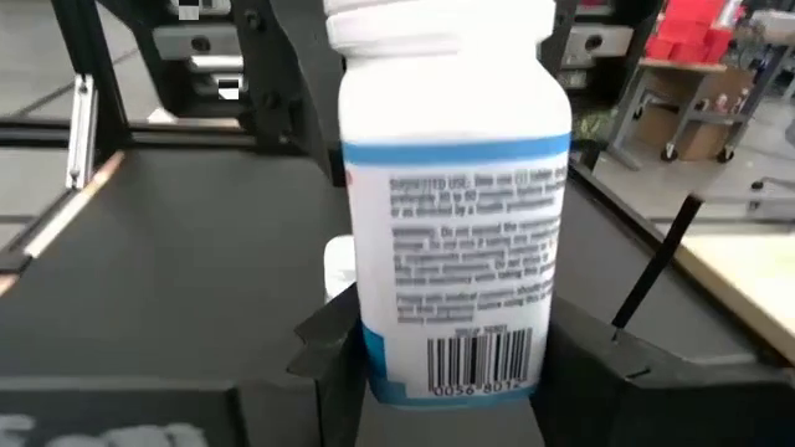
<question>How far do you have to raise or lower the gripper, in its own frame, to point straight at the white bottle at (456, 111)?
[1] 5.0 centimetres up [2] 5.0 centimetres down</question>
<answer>[1]</answer>
